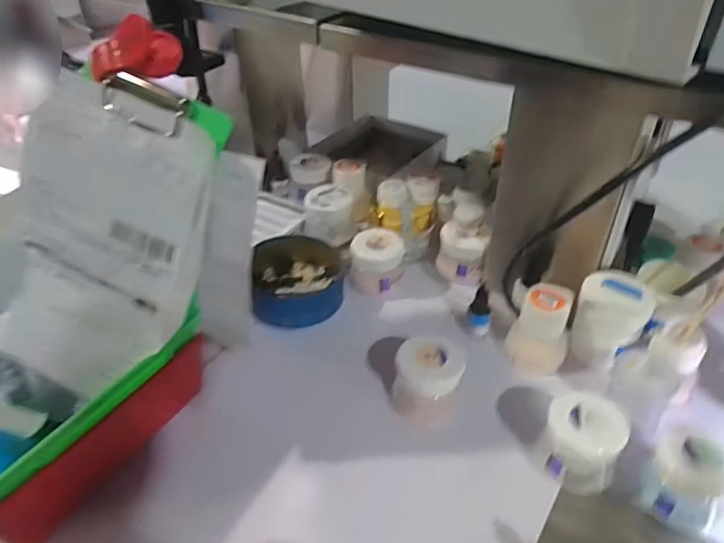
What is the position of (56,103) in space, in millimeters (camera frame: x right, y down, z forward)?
(-204, -112, 369)

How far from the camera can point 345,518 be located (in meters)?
0.363

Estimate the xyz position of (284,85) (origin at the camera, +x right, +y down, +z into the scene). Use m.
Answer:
(-0.092, -0.222, 0.648)

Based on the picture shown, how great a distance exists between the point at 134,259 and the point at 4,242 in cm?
10.8

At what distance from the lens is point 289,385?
1.440 feet

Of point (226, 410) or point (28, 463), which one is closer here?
point (28, 463)

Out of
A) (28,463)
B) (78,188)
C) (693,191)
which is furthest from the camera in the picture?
(693,191)

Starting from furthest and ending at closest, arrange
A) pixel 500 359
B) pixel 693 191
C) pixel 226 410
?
pixel 693 191 → pixel 500 359 → pixel 226 410

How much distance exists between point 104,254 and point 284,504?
209mm

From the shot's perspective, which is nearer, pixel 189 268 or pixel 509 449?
pixel 189 268

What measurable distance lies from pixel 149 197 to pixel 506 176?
0.285 meters

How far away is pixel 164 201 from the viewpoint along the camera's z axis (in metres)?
0.354

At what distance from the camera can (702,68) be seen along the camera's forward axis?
0.961 feet

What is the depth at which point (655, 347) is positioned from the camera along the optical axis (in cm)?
41.6

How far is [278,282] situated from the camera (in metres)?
0.541

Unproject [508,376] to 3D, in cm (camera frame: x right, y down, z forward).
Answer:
(12.3, 8.7, 45.6)

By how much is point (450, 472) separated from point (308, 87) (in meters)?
0.699

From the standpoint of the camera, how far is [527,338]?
455mm

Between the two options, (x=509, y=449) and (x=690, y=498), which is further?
(x=509, y=449)

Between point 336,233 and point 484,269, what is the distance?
6.11 inches

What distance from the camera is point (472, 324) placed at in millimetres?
481

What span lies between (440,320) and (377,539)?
215 mm

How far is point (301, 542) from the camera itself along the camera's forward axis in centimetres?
34.8
